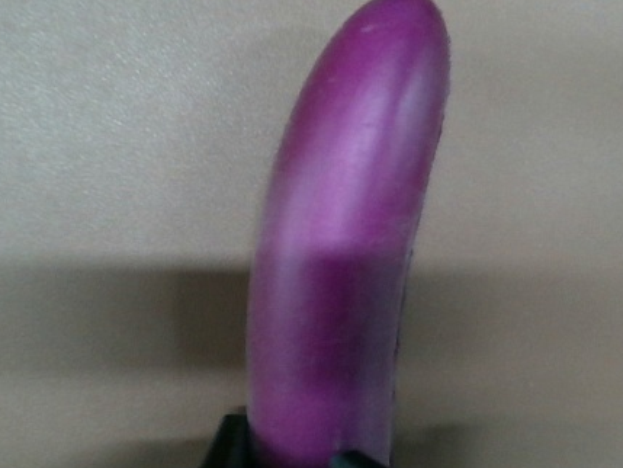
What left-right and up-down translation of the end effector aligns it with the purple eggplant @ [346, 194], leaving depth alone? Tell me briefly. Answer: You'd go 14 millimeters to the right and 75 millimeters up.
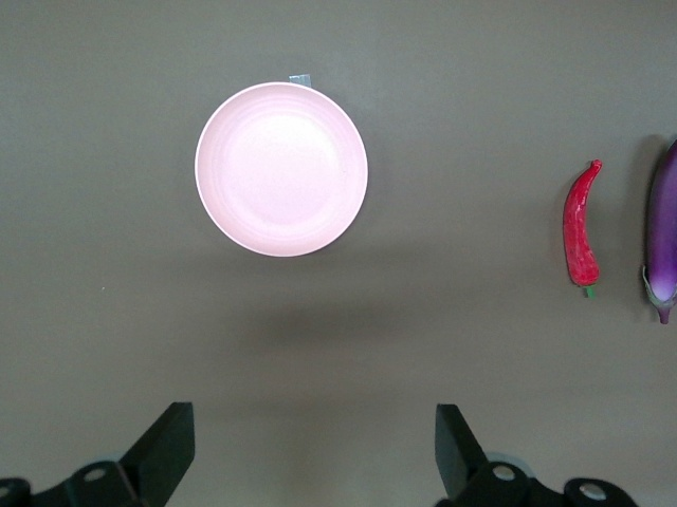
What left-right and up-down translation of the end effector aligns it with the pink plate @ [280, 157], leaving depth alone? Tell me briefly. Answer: You'd go 63 millimeters to the left and 153 millimeters up.
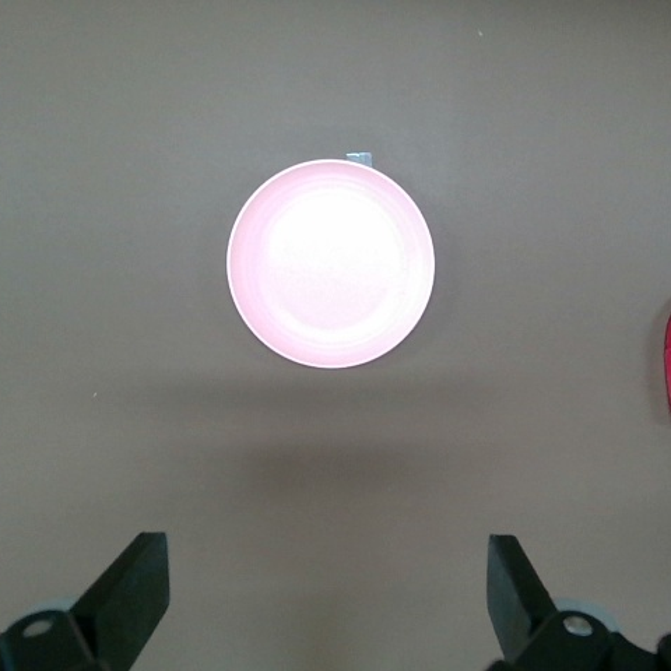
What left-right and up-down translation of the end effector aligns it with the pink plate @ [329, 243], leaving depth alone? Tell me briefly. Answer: You'd go 24 millimeters to the left and 125 millimeters up.
